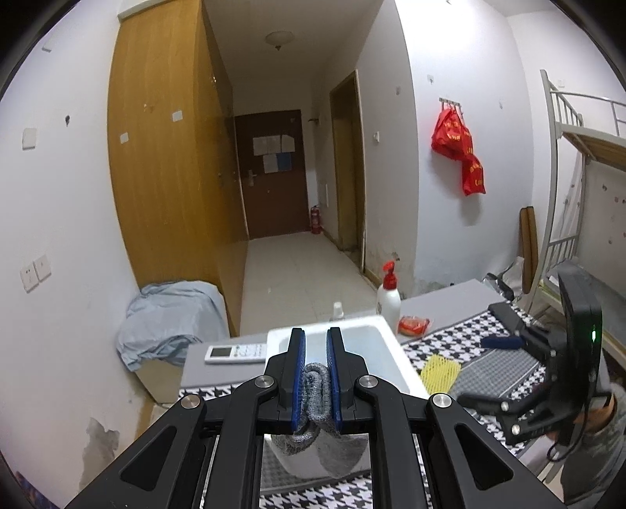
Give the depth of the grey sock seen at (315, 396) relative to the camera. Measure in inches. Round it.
Roughly 4 inches

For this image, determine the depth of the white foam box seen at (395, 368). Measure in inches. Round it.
Roughly 10 inches

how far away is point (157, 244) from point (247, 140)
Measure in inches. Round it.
Roughly 108 inches

